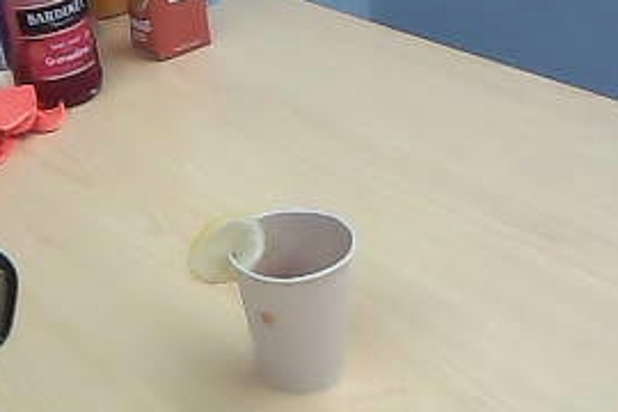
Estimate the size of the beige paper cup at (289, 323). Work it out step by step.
Actual span ≈ 10.8 cm
Edge pixels: (284, 389), (299, 209)
Apparent span = sqrt((299 - 284)^2 + (389 - 209)^2) = 181 px
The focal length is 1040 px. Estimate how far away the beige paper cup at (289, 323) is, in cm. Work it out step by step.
Distance from the camera = focal length * actual span / apparent span = 1040 * 10.8 / 181 = 62.1 cm
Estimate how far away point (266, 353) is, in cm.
62.3
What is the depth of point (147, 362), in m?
0.681
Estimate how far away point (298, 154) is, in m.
0.875
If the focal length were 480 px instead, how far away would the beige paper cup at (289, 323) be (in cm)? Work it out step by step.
Distance from the camera = focal length * actual span / apparent span = 480 * 10.8 / 181 = 28.6 cm
